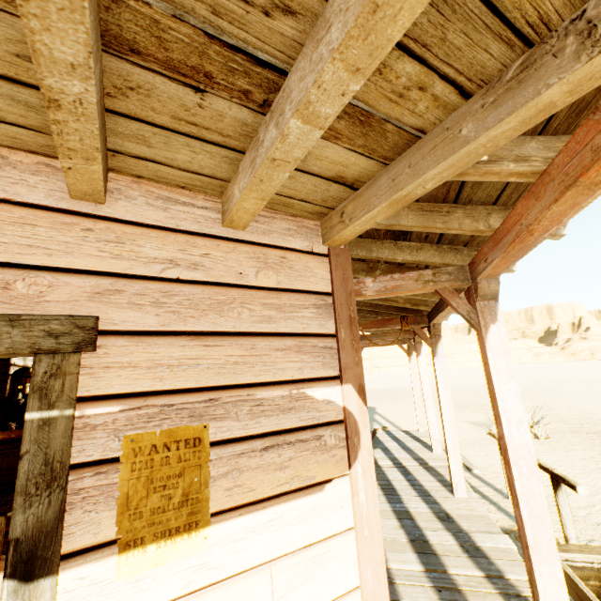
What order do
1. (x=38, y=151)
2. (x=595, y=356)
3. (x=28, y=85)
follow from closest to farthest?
(x=28, y=85)
(x=38, y=151)
(x=595, y=356)

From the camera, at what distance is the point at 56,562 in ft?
3.44

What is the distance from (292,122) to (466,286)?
2.33 m

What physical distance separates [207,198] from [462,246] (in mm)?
2244

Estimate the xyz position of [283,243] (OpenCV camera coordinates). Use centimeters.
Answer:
(-11, -35, 187)

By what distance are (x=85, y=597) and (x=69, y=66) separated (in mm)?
1716

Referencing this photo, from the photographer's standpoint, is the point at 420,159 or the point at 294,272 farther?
the point at 294,272

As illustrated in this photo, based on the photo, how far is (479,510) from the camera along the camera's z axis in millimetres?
4059

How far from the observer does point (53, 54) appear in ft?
2.50

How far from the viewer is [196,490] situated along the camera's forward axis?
1.33 m

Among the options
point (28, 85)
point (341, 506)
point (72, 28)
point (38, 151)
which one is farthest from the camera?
point (341, 506)

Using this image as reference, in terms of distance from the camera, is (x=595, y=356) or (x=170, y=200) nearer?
(x=170, y=200)

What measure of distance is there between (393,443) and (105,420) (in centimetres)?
802

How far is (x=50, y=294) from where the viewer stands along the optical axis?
123cm

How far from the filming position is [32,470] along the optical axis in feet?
3.51

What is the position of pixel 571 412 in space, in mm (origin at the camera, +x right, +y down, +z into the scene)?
(11432, 4735, 12680)

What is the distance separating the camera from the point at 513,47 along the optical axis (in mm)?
1003

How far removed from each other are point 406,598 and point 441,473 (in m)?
3.38

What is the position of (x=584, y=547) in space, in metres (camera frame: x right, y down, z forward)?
(2.83, 2.46, 2.99)

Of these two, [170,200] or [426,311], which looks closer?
[170,200]

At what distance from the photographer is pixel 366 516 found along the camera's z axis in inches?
66.6

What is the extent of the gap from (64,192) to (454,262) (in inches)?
110

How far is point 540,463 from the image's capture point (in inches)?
157
